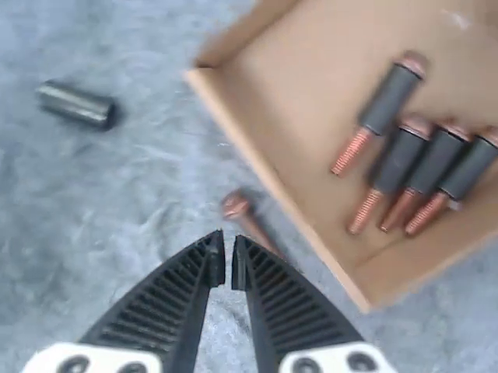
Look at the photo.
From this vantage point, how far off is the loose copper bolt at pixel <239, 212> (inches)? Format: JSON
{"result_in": 8.4}
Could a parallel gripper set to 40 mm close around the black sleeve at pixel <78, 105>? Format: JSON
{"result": true}
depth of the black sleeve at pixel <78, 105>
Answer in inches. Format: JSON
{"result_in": 7.9}
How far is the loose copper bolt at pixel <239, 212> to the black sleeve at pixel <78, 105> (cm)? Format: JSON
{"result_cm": 11.0}
